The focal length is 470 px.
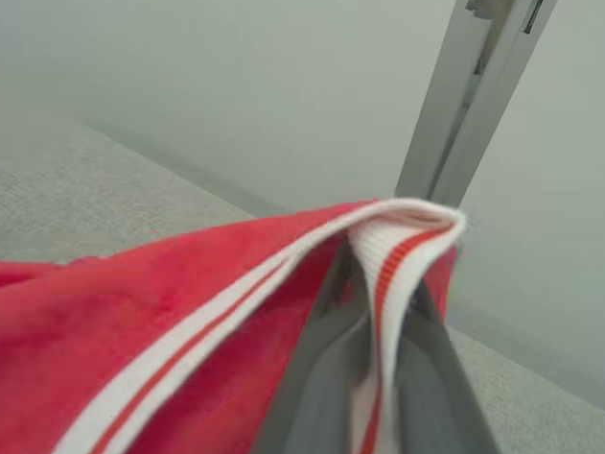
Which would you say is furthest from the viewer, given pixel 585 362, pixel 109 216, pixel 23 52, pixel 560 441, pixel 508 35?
pixel 23 52

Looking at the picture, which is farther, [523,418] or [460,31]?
[460,31]

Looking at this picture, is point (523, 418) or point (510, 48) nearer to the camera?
point (523, 418)

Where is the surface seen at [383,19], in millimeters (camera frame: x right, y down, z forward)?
(80, -207, 458)

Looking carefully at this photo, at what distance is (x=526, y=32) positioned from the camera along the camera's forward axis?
0.393 meters

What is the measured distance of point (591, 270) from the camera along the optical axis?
46.2 cm

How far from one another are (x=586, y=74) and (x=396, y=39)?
180 mm

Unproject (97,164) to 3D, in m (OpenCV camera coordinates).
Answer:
(-0.138, -0.043, 0.337)

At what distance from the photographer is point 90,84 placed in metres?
0.739

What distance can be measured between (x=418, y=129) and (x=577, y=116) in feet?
0.513

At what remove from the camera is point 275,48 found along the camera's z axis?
53.9 cm

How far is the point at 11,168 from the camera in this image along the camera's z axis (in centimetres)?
31.6

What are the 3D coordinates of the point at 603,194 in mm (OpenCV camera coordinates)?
(286, -31, 421)

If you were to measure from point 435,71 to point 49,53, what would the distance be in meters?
0.607

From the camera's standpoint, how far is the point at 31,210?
28.7 cm

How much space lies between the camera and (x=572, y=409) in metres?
0.247

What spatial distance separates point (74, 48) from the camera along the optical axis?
716 millimetres

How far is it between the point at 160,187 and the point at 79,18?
0.487 metres

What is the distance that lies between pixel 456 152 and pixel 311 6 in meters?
0.218

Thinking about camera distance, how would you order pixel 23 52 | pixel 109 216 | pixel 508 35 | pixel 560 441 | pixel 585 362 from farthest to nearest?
1. pixel 23 52
2. pixel 585 362
3. pixel 508 35
4. pixel 109 216
5. pixel 560 441

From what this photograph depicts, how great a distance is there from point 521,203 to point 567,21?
0.182 meters

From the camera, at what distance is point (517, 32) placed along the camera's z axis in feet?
1.303

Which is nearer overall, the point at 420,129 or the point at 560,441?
the point at 560,441
